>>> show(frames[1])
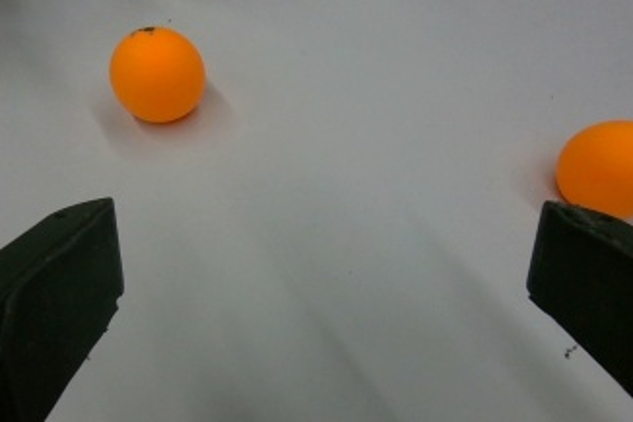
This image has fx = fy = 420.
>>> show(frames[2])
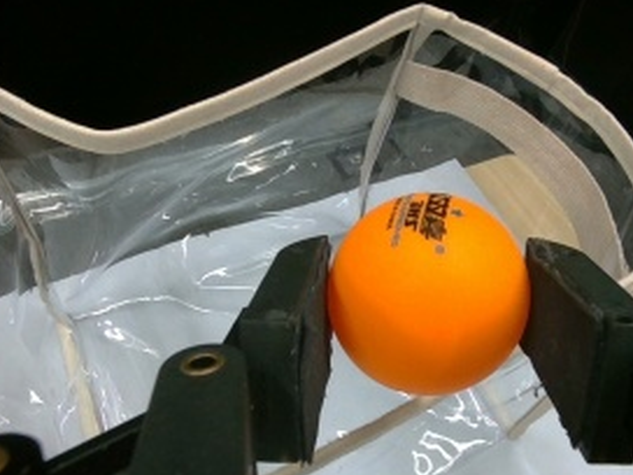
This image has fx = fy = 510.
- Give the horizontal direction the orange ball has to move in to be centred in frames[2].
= left
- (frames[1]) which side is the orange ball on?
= left
